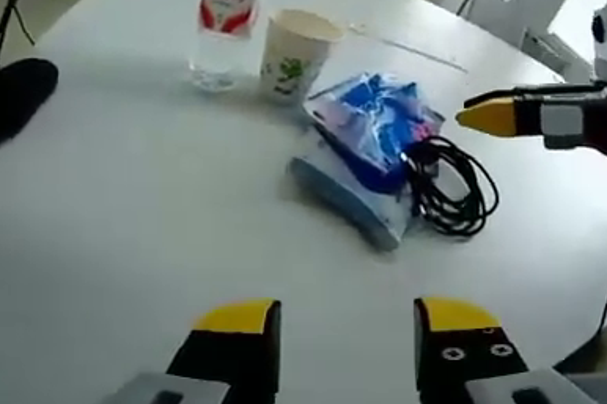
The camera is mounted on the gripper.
Quick check: width of the paper cup at pixel column 301, row 41, in inches? Just the number.
Answer: 2.2
What's the distance from my viewpoint to the paper cup at pixel column 301, row 41, in inches? Just the number.
Answer: 10.6
